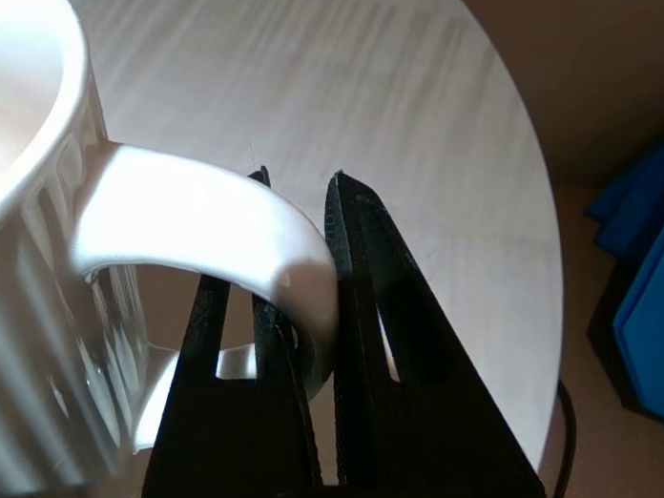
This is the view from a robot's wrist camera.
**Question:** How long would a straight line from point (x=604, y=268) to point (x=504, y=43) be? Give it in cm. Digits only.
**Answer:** 24.1

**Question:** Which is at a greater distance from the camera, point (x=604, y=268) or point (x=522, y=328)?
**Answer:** point (x=604, y=268)

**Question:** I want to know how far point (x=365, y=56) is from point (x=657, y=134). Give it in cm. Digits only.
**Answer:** 44.9

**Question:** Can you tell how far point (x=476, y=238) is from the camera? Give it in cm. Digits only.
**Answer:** 30.0

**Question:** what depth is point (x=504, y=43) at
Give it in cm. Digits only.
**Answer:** 57.7

